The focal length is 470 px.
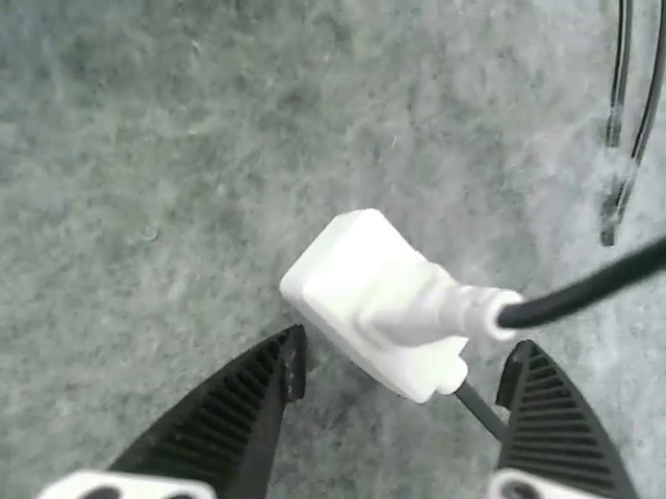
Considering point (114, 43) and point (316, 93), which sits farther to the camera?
point (316, 93)

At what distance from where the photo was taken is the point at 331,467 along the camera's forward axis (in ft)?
0.447

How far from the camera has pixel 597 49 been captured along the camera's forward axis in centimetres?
17.5

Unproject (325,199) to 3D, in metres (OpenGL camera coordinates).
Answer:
(-0.005, 0.014, -0.131)

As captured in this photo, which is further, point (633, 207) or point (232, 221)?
point (633, 207)

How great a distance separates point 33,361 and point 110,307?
19mm

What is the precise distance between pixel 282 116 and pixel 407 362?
0.072 metres

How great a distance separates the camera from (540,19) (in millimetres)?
162

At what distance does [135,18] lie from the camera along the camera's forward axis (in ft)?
0.357

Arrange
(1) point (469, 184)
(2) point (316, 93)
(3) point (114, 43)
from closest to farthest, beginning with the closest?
(3) point (114, 43) → (2) point (316, 93) → (1) point (469, 184)

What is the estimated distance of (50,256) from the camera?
10.4cm

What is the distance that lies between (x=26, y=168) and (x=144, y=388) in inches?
2.21

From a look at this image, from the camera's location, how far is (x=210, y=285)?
11.9cm

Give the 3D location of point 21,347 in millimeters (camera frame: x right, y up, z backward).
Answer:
(-70, -21, -103)

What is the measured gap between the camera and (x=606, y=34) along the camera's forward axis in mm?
177

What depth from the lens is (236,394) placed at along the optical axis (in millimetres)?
97

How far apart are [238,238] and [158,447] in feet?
0.182

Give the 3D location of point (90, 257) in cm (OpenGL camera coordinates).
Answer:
(-5.8, -0.2, -10.7)

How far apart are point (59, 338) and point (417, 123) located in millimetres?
111

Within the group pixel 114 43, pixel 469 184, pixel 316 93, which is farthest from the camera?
pixel 469 184

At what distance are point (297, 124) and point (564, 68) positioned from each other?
0.345 ft

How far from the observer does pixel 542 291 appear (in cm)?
16.9
